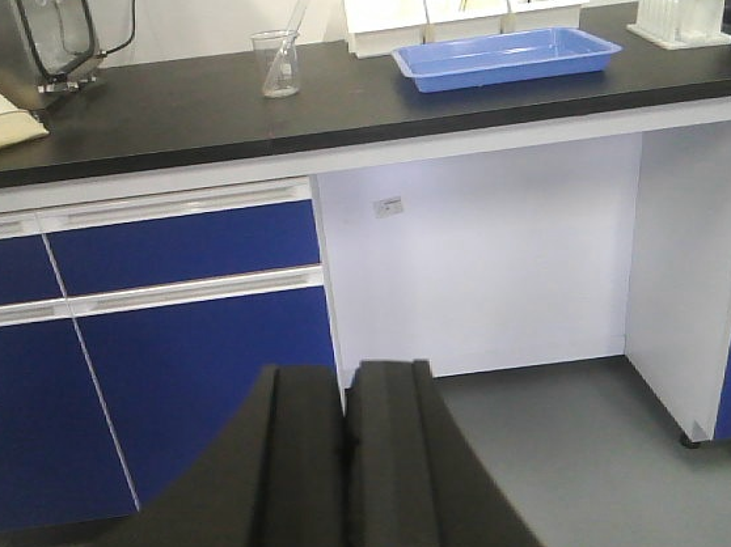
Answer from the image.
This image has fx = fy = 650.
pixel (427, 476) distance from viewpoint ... 3 in
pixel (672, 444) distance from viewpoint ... 52 in
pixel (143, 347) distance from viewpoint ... 40 in
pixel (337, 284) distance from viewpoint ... 55 in
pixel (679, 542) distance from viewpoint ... 45 in
